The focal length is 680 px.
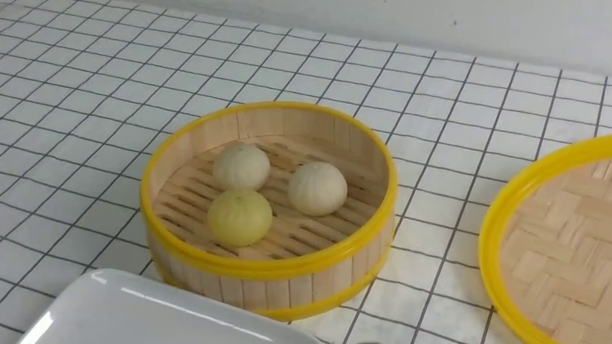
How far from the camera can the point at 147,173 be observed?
603mm

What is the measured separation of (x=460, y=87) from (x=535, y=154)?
14.1cm

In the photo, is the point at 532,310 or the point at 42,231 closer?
the point at 532,310

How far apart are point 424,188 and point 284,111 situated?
0.156m

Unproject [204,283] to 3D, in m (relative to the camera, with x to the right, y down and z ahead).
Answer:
(-0.080, 0.089, 0.532)

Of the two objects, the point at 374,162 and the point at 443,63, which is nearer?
the point at 374,162

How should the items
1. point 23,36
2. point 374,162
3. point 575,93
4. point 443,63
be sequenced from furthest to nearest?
1. point 23,36
2. point 443,63
3. point 575,93
4. point 374,162

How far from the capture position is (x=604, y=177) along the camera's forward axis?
0.589 m

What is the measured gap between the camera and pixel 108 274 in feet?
1.838

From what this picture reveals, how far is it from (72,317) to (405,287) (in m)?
0.277

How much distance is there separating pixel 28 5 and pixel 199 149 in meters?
0.553

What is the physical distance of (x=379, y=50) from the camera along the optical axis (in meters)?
0.879

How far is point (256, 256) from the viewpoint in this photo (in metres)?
0.563

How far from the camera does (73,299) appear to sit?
0.545 metres

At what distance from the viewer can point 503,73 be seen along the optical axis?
2.684 feet

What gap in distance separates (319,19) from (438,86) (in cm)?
20.7

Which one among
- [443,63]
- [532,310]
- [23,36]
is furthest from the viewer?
[23,36]

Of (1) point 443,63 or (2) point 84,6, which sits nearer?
(1) point 443,63

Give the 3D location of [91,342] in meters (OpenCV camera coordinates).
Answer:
(-0.172, 0.136, 0.528)

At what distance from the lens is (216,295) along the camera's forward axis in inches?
21.08

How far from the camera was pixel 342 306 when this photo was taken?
556 mm

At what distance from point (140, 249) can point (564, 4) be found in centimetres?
53.0

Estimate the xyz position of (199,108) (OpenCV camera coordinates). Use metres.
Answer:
(-0.125, -0.075, 0.798)
